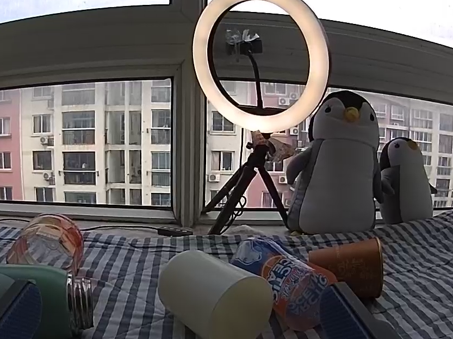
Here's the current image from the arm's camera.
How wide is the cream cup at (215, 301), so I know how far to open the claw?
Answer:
2.6 inches
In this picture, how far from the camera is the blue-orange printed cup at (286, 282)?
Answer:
11.3 inches
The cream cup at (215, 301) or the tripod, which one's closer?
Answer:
the cream cup
